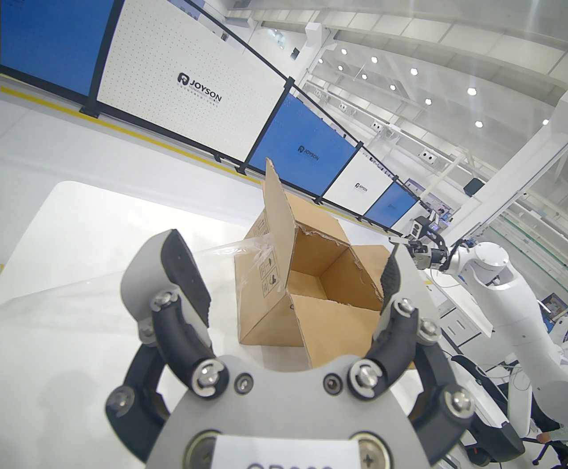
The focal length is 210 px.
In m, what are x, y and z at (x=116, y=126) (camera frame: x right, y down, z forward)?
(-1.500, -0.944, 1.760)

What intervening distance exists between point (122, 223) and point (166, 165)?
163.7 cm

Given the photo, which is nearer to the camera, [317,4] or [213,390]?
[213,390]

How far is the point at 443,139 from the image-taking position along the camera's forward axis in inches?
225.55

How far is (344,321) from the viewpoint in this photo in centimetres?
33.1

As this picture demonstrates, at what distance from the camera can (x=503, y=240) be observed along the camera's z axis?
15.965 ft

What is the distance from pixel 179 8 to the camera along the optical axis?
4.661ft

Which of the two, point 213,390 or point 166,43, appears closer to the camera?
point 213,390

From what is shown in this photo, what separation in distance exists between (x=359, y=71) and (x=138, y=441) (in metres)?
8.156

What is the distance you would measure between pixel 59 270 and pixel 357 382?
1.442ft

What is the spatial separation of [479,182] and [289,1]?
666.7 centimetres

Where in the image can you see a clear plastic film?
[230, 248]

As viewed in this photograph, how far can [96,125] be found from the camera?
161.3cm

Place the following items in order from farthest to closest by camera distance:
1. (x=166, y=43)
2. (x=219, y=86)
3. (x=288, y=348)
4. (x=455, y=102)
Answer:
(x=455, y=102)
(x=219, y=86)
(x=166, y=43)
(x=288, y=348)

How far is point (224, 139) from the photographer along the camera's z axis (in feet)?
7.429

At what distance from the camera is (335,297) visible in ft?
1.952

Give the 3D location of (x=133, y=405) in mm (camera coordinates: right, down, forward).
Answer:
(-49, 53, 62)

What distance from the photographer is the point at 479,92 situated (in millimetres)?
4569
